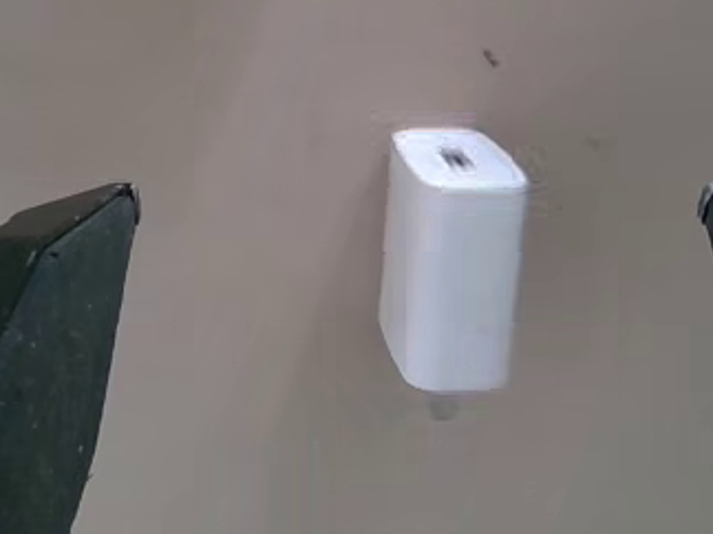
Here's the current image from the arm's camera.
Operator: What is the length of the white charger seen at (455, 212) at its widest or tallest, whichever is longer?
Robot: The longest measurement of the white charger seen at (455, 212) is around 0.058 meters.
